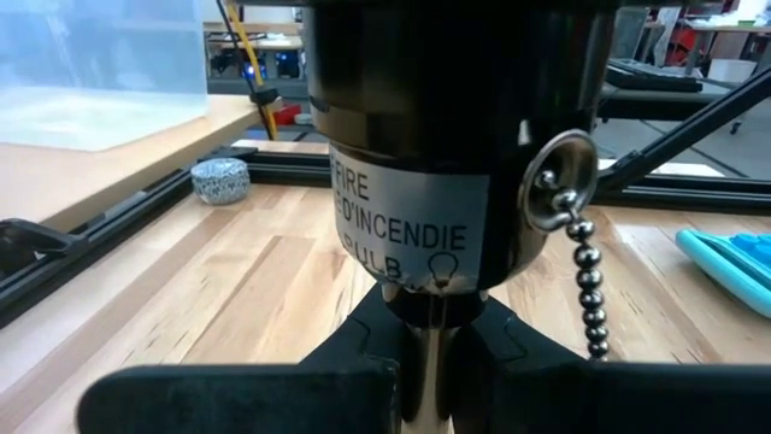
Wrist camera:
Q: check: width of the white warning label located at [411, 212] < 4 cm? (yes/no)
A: yes
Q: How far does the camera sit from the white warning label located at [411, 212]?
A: roughly 6.1 cm
